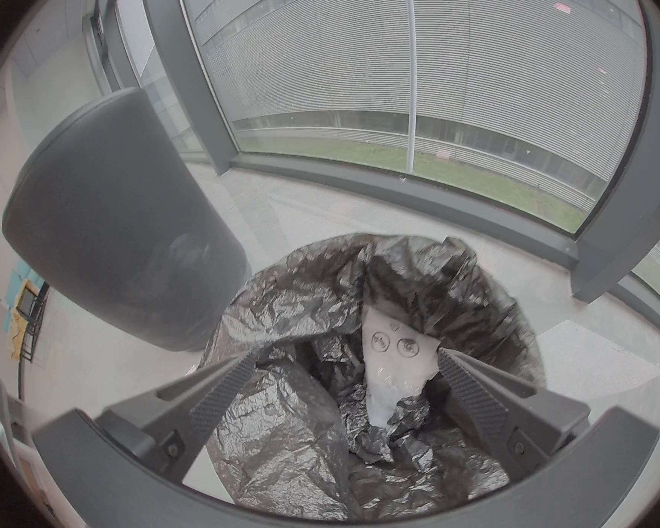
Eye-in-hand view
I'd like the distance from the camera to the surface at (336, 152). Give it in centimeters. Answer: 60.6
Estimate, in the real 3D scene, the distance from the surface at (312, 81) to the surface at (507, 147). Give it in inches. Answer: 21.6
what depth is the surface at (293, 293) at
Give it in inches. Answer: 6.1
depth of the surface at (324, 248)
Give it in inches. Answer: 6.2
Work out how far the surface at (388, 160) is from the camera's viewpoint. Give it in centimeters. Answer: 51.9
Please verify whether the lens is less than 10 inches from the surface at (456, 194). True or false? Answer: false
